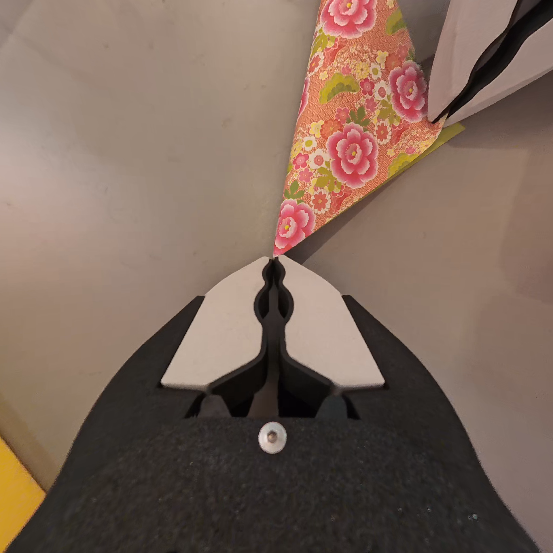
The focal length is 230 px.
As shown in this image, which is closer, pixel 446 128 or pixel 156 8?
pixel 446 128

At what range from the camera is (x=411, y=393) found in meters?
0.061

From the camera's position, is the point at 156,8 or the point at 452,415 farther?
the point at 156,8

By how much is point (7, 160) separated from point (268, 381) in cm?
26.1

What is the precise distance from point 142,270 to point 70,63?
0.604 feet

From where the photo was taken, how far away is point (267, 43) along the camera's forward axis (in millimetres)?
165

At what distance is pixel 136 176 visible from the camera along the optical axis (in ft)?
0.546

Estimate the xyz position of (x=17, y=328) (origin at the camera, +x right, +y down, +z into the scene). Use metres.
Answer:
(-0.184, 0.037, 0.164)

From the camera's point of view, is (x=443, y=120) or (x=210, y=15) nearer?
(x=443, y=120)

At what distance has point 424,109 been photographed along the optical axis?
0.460ft

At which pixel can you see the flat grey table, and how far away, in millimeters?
(134,149), 169 millimeters

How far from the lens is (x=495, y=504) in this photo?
0.043m

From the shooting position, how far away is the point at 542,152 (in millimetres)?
133

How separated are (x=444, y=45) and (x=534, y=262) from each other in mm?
121

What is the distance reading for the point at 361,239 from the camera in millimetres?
141

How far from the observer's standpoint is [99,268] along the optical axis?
0.162 m

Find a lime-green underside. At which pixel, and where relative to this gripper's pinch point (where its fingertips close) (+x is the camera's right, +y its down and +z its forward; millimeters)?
(448, 135), offset (105, -75, -2)

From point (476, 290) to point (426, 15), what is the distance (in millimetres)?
180

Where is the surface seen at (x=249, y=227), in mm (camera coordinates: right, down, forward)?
(-17, -32, 151)
